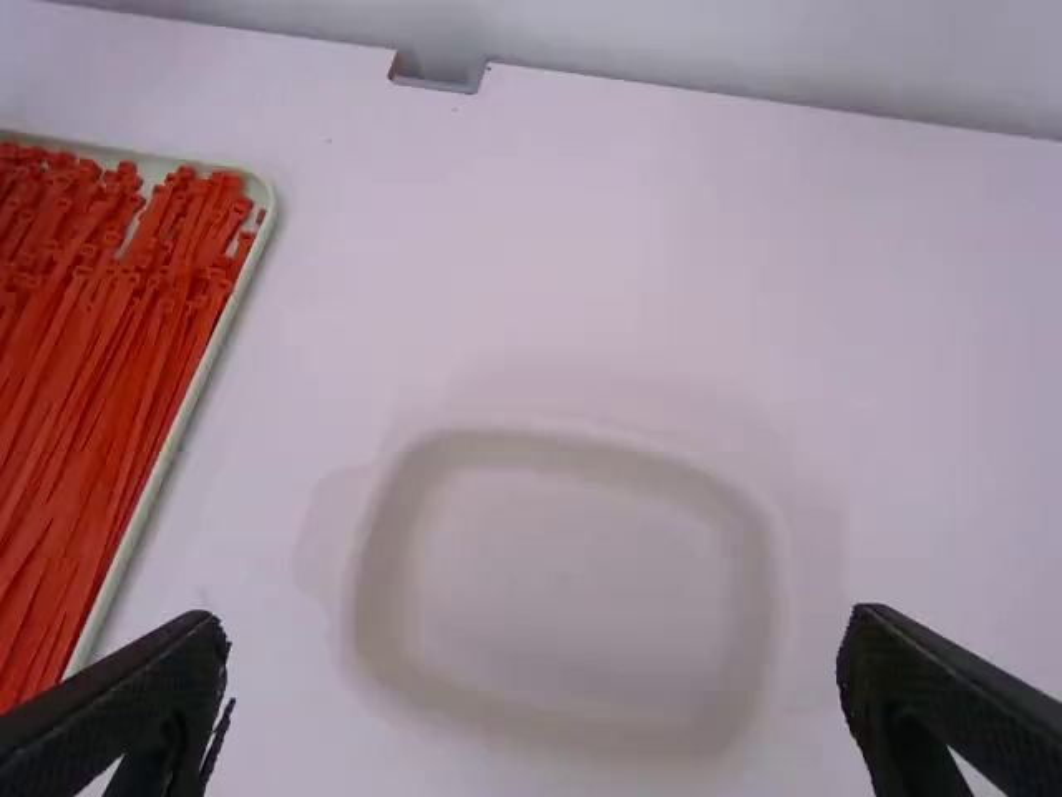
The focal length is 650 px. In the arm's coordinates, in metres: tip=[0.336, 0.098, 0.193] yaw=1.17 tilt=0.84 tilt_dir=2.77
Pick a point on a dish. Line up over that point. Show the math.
Dish: at (565, 581)
Going straight down, the gripper lands at: (555, 664)
Gap right in the picture ≈ 0.006 m
Gap up in the picture ≈ 0.037 m
Picture right, in the arm's axes = (cos(yaw), sin(yaw)) = (cos(1.17), sin(1.17)) = (0.390, 0.921)
Picture up, in the arm's axes = (-sin(yaw), cos(yaw)) = (-0.921, 0.390)
Move = gap right * picture right + gap up * picture up = 0.006 * (0.390, 0.921) + 0.037 * (-0.921, 0.390) = (-0.032, 0.020) m
Target = tip + move = (0.336, 0.098) + (-0.032, 0.020) = (0.304, 0.118) m
Length of the move = sqrt((-0.032)^2 + 0.020^2) = 0.038 m
Lined up to begin with (within 0.02 m)? 0.038 >= 0.02, so no
